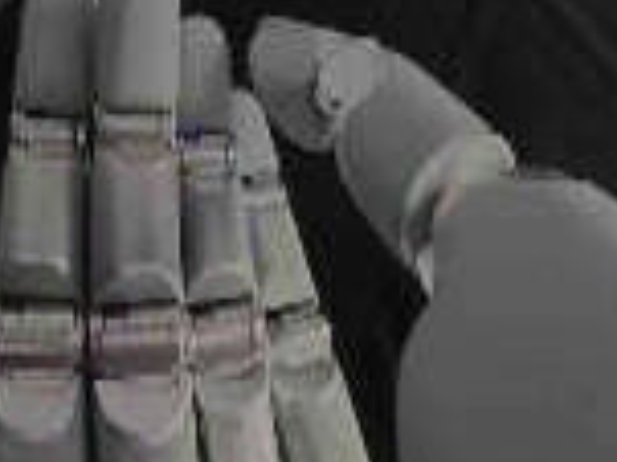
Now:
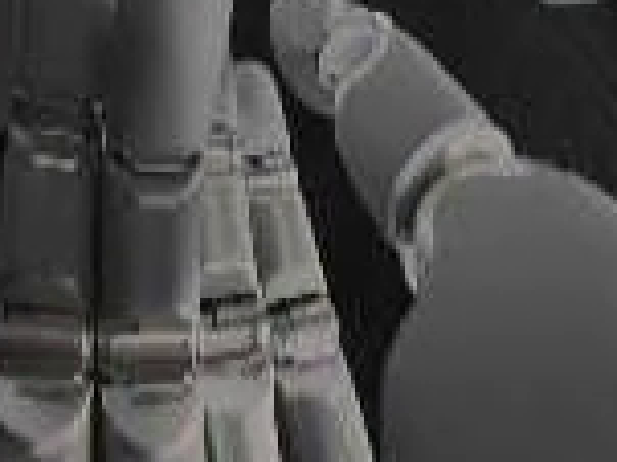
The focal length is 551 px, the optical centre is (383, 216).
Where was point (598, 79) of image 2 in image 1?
out of view
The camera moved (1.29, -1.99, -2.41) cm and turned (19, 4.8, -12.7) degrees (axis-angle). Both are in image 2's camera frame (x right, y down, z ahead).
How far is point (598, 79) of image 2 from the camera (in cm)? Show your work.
In image 1: out of view, so can't triangulate
Depth by eye ≈ 211.9 cm
